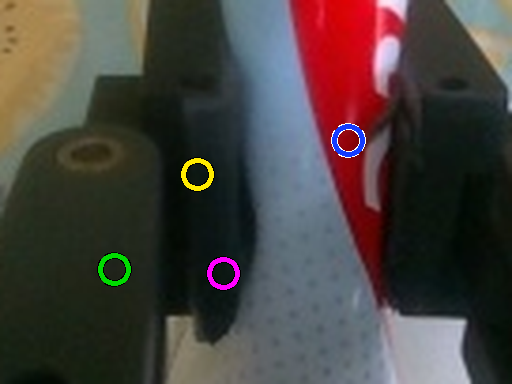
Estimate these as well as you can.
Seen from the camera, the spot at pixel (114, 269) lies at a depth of 66 mm.
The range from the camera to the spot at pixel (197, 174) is 84 mm.
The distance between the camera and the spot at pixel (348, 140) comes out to 89 mm.
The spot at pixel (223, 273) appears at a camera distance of 90 mm.
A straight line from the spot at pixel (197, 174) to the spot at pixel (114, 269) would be 21 mm long.
